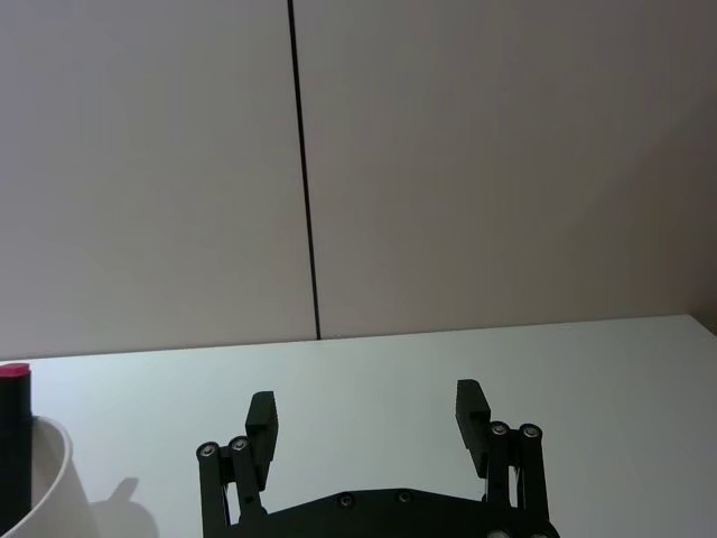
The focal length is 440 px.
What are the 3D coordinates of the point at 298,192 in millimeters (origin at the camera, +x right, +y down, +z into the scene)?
(-52, -69, 395)

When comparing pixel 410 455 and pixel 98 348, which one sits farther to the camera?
pixel 98 348

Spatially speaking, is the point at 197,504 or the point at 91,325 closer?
the point at 197,504

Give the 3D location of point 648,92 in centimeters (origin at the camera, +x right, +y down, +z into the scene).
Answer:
(24.3, -14.8, 36.5)

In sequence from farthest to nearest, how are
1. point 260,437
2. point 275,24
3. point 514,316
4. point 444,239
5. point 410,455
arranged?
point 514,316 → point 444,239 → point 410,455 → point 275,24 → point 260,437

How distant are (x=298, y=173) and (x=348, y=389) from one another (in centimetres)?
20.9

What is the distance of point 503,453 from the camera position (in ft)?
0.455

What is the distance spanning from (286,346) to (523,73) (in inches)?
13.57

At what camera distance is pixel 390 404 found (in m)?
0.411

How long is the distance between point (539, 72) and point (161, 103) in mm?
302

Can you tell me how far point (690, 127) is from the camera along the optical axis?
0.384 m

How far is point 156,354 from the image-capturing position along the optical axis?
47.4cm

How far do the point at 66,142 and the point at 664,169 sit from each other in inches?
20.70

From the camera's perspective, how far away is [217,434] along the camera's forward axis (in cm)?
38.4

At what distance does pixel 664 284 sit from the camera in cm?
48.1

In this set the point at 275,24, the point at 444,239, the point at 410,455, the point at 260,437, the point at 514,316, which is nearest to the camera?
the point at 260,437

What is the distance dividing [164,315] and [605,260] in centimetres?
46.4

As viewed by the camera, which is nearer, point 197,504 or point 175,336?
point 197,504

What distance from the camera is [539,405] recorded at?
15.99 inches

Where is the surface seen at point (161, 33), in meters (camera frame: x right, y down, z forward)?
(-0.143, -0.173, 0.321)

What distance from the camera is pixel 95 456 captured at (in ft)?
1.220

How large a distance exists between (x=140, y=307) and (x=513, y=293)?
1.285 ft

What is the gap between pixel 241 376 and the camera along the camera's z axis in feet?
1.455
